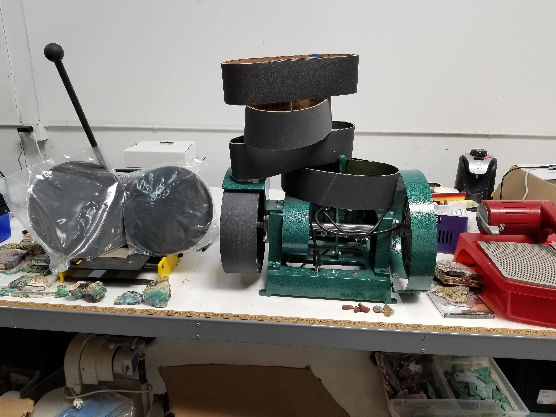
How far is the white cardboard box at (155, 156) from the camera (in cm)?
182.9
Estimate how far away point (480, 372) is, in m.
1.55
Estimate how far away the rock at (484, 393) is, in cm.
145.3
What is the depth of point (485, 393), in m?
1.44
